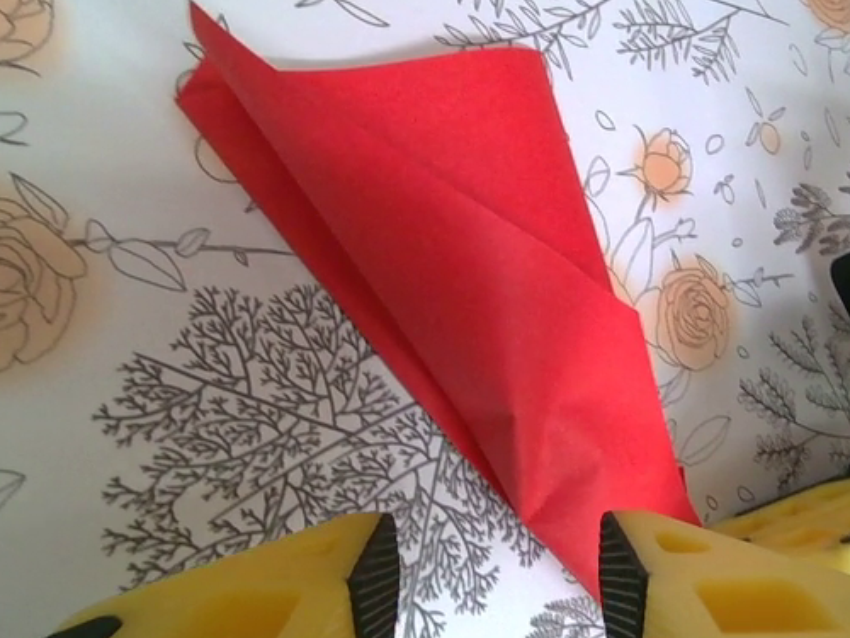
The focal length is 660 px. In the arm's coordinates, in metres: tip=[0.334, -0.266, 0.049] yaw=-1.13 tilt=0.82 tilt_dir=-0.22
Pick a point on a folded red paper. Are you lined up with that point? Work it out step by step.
Folded red paper: at (447, 227)
Spot straight below the gripper: (399, 510)
Error right in the picture ≈ 0.001 m
Error up in the picture ≈ 0.049 m
Picture right, in the arm's axes = (cos(yaw), sin(yaw)) = (cos(-1.13), sin(-1.13)) = (0.427, -0.904)
Picture up, in the arm's axes = (-sin(yaw), cos(yaw)) = (0.904, 0.427)
Move = error right × picture right + error up × picture up = 0.001 × (0.427, -0.904) + 0.049 × (0.904, 0.427) = (0.045, 0.020) m
Goal = tip + move = (0.334, -0.266) + (0.045, 0.020) = (0.379, -0.246) m
Length of the move = √(0.045² + 0.020²) = 0.049 m
Lined up (within 0.02 m)? 0.049 ≥ 0.02, so no
